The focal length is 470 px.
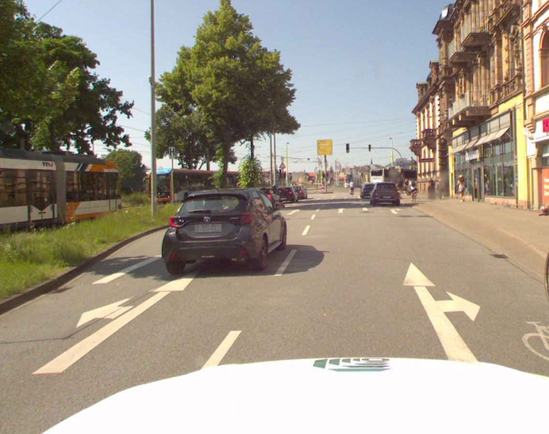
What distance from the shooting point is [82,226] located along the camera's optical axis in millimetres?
17470

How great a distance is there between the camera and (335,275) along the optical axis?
7.62 m

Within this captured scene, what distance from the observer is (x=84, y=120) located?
5286 cm

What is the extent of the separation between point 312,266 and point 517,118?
17279mm

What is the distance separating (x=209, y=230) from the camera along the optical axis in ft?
25.9

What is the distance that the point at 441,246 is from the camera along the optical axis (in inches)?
414

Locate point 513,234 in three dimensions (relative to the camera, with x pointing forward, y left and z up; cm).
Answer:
(1198, -655, -49)

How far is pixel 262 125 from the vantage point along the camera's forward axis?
1152 inches

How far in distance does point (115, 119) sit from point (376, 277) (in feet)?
187

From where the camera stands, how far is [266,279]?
7.68 meters

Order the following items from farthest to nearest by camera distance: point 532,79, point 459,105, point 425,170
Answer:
point 425,170, point 459,105, point 532,79

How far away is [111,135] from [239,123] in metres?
36.1

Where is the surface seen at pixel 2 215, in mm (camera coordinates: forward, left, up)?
(19416, 9957, 148)

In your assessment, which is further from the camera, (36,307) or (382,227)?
(382,227)

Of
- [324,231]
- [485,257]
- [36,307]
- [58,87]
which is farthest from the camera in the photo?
[324,231]

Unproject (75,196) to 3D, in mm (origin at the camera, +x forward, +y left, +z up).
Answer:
(24126, 9207, 1067)

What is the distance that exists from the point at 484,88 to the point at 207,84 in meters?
16.7

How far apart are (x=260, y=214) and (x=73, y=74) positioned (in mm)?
6068

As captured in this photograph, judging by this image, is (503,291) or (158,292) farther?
(158,292)

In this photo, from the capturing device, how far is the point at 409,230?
14.1 m

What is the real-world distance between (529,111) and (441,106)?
18.7 metres

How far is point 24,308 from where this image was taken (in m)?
7.16

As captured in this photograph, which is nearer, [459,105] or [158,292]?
[158,292]
